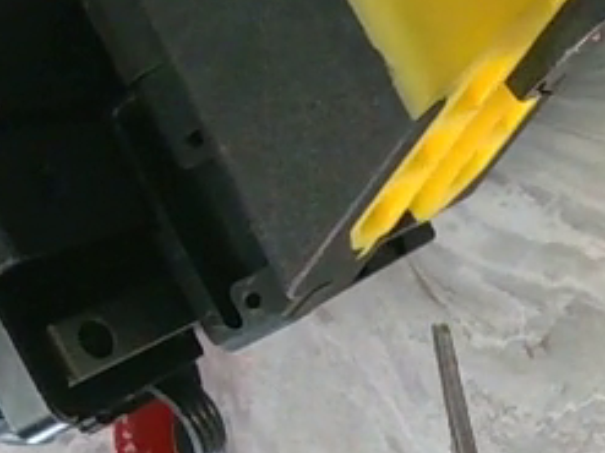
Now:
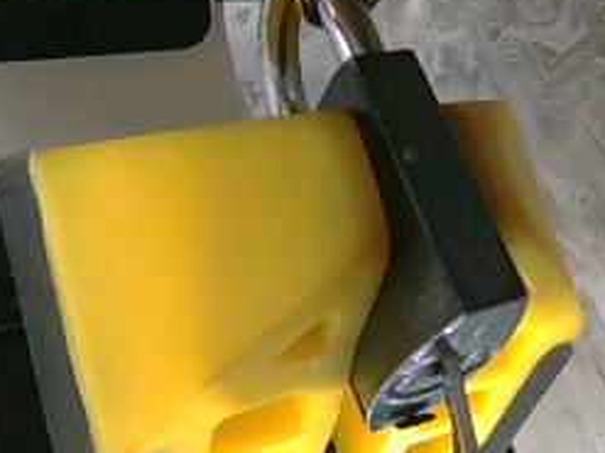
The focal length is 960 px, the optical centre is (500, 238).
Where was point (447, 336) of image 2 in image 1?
moved
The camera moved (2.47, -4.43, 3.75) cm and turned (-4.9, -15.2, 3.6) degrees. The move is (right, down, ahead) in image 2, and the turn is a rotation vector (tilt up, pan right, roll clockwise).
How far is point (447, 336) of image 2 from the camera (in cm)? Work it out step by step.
Same point in image 1: it moved, so can't triangulate
Depth ≈ 8.8 cm
